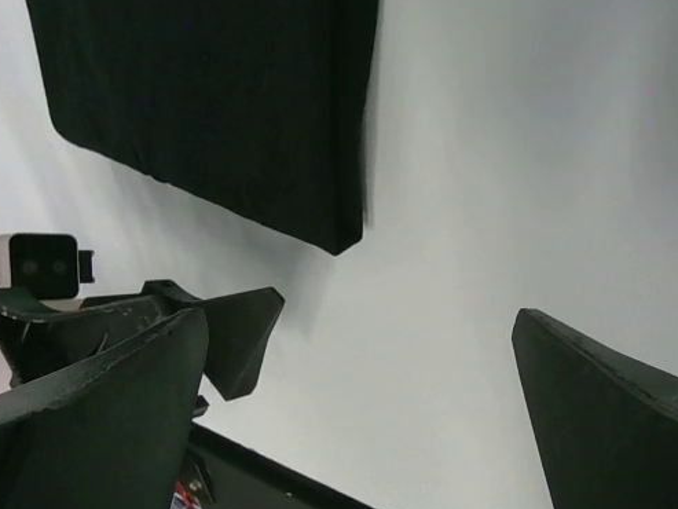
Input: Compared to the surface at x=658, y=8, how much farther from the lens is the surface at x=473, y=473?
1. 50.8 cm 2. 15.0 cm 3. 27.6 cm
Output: 2
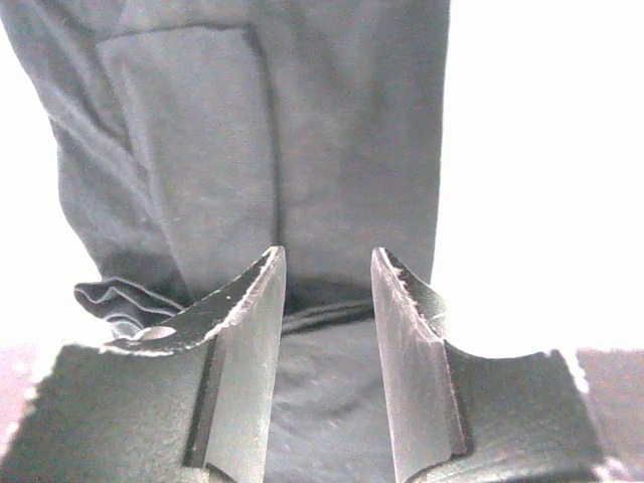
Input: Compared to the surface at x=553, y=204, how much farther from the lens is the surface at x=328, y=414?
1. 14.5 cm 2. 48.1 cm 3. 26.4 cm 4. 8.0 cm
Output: 4
